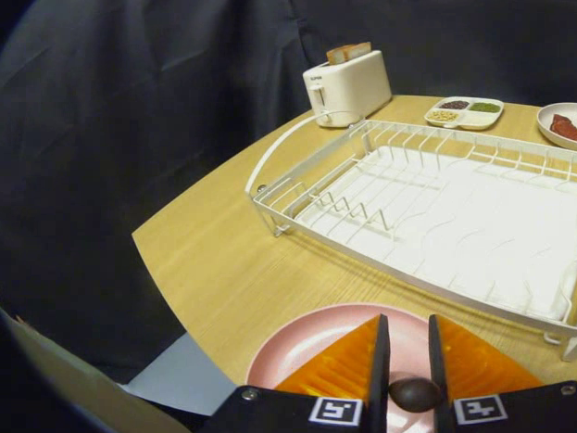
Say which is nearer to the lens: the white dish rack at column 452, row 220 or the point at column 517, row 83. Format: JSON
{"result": "white dish rack at column 452, row 220"}

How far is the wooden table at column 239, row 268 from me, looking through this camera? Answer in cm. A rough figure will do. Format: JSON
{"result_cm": 39}

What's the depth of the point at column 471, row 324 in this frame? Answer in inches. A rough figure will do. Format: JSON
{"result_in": 8}

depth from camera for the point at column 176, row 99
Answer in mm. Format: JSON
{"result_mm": 879}

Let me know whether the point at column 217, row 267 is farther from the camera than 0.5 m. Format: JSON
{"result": false}

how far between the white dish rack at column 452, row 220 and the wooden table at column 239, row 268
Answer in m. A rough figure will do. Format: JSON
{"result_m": 0.27}

